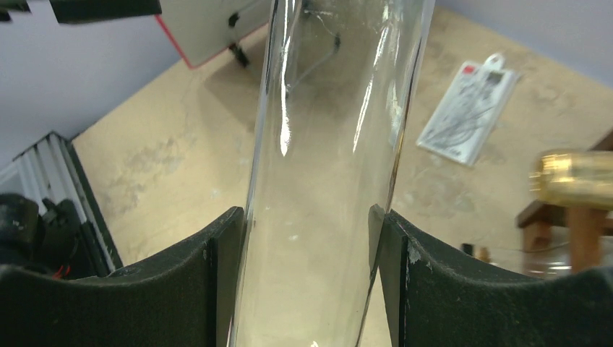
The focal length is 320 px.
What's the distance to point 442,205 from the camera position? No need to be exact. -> Approximately 41 cm.
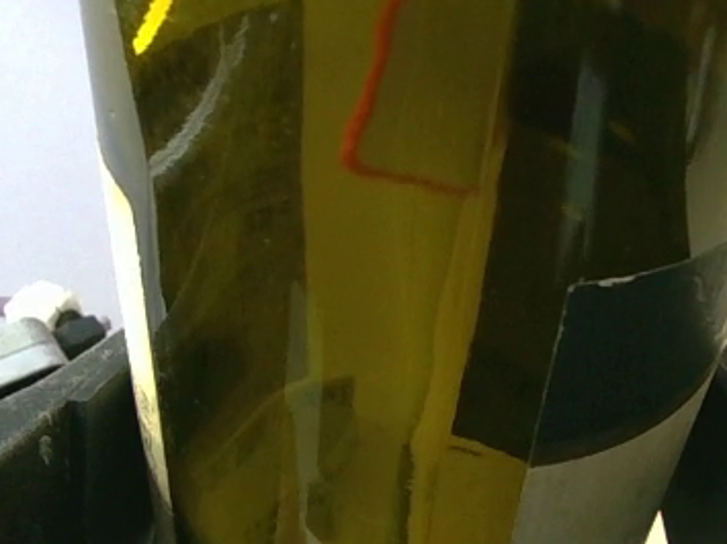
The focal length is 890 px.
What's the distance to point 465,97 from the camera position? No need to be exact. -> Approximately 6 cm.
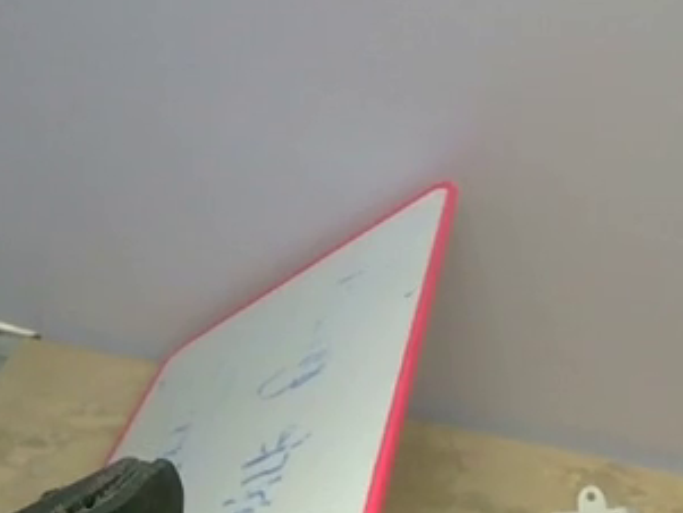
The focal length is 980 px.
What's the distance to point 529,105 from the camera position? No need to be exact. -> Approximately 66 cm.
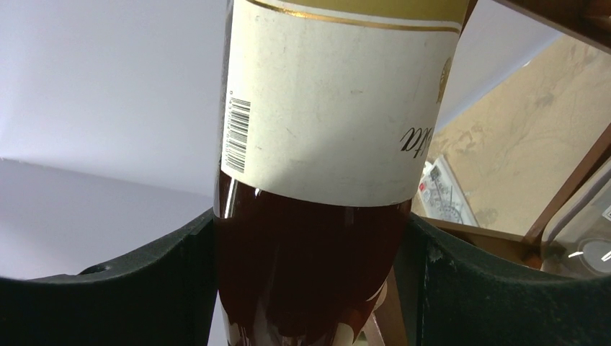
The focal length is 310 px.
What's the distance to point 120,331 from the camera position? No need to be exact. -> Approximately 6 cm.
